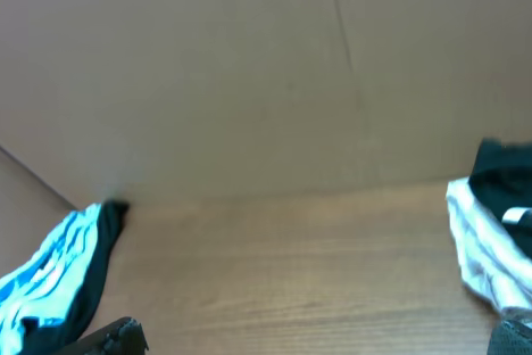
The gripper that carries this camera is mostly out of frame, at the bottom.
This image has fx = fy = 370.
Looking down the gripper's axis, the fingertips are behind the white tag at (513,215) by 11.4 inches.
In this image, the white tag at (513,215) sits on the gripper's right.
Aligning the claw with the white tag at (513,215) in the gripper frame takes 8.4 inches right and 4.2 inches down.
